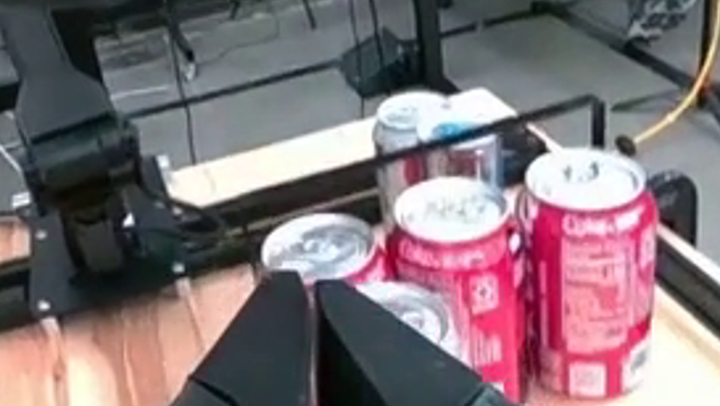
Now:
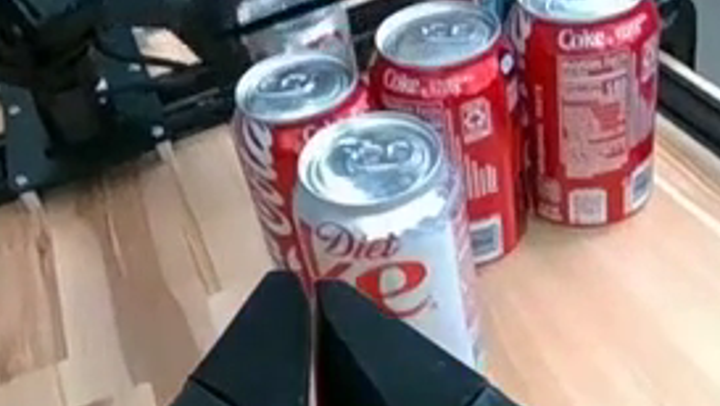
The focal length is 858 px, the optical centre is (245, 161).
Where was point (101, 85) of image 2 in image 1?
[128, 220]
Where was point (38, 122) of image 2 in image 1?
[64, 250]
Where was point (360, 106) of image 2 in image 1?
[376, 273]
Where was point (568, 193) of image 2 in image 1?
[569, 366]
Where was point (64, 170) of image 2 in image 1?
[85, 298]
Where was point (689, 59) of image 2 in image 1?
[691, 235]
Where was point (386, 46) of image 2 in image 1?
[402, 218]
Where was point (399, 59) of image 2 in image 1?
[414, 231]
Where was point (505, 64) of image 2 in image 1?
[512, 243]
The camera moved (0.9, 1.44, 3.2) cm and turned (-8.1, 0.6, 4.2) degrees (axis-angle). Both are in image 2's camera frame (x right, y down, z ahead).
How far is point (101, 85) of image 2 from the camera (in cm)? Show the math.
In image 1: (128, 220)
Lens distortion: small
Without the rotation = (128, 220) rotated by (8.1, -0.6, -4.2) degrees = (119, 107)
Disparity in y = 107 - 85 = 22 px
Pixels from centre = 107 - 161 = -54 px
Depth = (focal length * move down - pixels from centre * move ahead) / disparity = (858 * 1.44 - (-54) * 3.2) / 22 = (1235.52 - (-172.8)) / 22 = 1408.32 / 22 = 64.0 cm
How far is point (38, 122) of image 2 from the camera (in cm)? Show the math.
In image 1: (64, 250)
Lens distortion: small
Without the rotation = (64, 250) rotated by (8.1, -0.6, -4.2) degrees = (58, 142)
Disparity in x = 58 - 38 = 20 px
Pixels from centre = 58 - 245 = -187 px
Depth = (focal length * move right - pixels from centre * move ahead) / disparity = (858 * 0.9 - (-187) * 3.2) / 20 = (772.2 - (-598.4)) / 20 = 1370.6 / 20 = 68.5 cm
